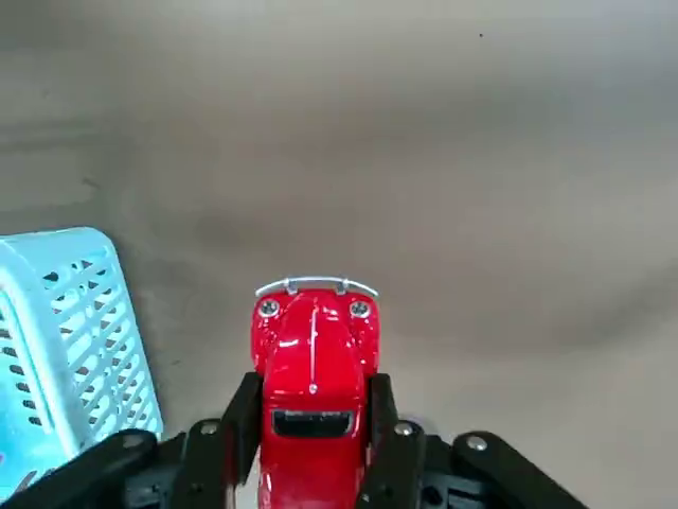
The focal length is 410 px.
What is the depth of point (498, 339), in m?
0.456
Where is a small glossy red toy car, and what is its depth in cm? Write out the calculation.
Location: (314, 323)
Edge pixels: (263, 392), (366, 392)
Span in the image = 366 - 263 = 103 px
Actual span ≈ 3.3 cm
Distance = focal length × actual span / span in the image = 410 × 3.3 / 103 = 13.1 cm
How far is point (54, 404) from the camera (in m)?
0.258
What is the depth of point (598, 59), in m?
0.383
